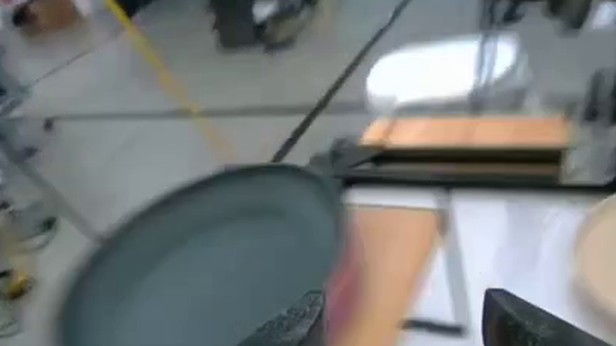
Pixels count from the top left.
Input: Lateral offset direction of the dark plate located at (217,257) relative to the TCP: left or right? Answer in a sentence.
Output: For alignment with the dark plate, the direction of travel is left.
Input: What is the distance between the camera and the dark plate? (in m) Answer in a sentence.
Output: The image puts the dark plate at a depth of 0.334 meters.
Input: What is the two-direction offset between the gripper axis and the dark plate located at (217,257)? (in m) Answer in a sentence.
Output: It's 0.109 meters to the left and 0.074 meters down in the gripper's frame.
